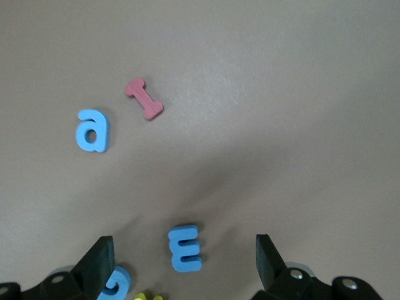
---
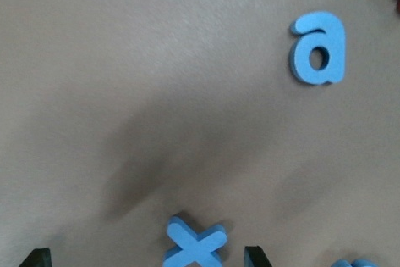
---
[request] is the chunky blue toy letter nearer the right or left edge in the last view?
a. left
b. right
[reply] b
